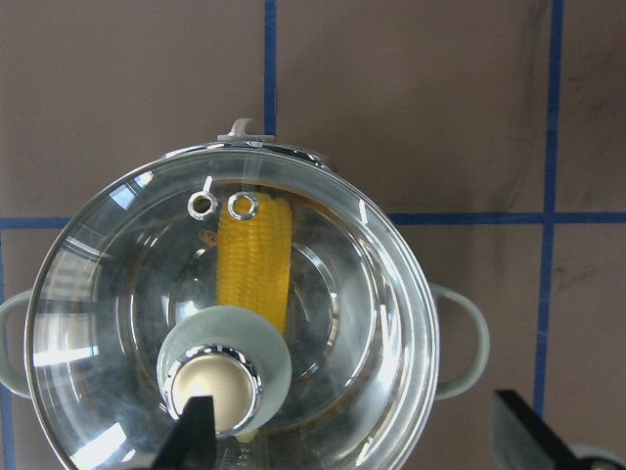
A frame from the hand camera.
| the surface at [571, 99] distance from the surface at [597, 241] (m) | 0.125 |
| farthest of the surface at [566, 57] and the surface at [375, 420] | surface at [566, 57] |
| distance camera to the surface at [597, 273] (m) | 0.398 |
